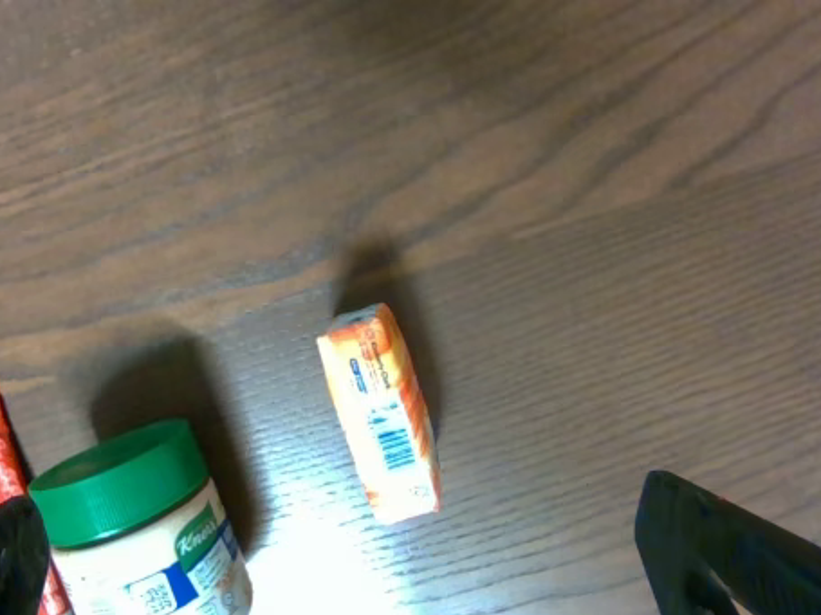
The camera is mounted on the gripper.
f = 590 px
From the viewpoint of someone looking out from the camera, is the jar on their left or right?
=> Left
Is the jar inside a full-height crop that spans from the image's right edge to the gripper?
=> No
